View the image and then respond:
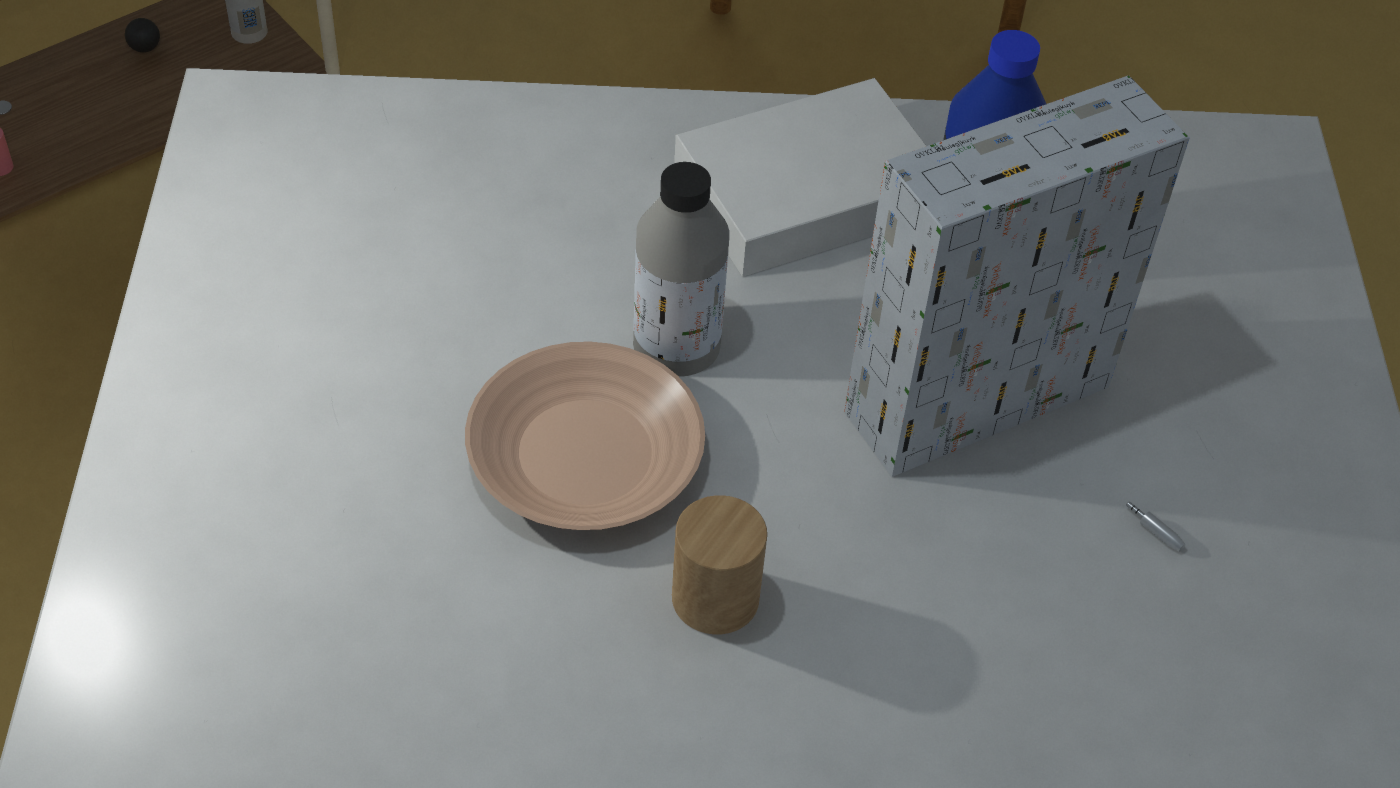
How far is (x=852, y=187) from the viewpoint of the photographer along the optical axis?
1327mm

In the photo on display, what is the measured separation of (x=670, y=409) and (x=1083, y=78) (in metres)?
1.468

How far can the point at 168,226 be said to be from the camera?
132.4 cm

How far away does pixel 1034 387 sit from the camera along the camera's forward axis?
122.1 centimetres

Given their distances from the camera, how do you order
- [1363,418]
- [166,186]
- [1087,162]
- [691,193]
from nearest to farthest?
[1087,162] → [691,193] → [1363,418] → [166,186]

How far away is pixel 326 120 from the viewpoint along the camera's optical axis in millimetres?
1397

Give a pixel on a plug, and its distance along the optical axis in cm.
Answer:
[1158,528], 119.0 cm

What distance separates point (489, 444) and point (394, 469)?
6.1 centimetres

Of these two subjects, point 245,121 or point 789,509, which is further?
point 245,121

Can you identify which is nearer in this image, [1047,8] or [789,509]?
[789,509]

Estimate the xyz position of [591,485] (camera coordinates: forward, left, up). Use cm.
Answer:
(119.6, 6.6, -5.6)

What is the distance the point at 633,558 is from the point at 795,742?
0.153m

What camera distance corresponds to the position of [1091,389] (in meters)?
1.260

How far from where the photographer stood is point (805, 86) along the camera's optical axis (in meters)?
2.498

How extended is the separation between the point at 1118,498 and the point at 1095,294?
13.2 cm

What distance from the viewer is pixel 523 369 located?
123.2 centimetres

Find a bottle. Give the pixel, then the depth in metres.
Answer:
(681, 273), 1.185 metres

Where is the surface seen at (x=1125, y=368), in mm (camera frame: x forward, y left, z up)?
(1282, -279, 17)

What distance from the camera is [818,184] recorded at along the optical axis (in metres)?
1.328
